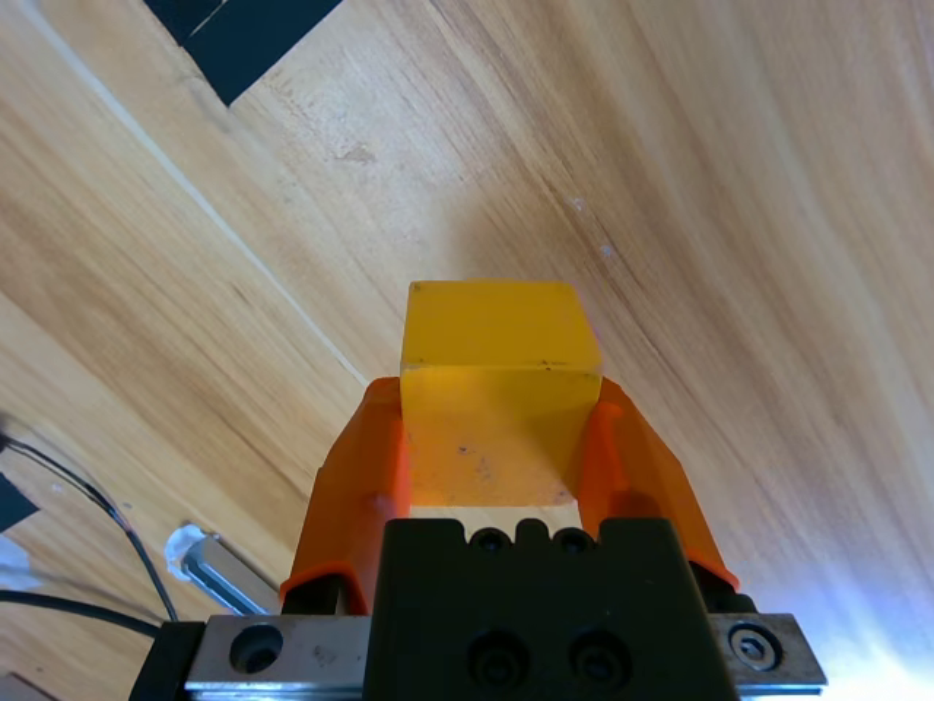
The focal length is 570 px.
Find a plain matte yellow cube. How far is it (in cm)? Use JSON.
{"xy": [501, 354], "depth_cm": 11.9}
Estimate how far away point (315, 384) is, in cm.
22.2
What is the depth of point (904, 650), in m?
0.269
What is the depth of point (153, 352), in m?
0.220
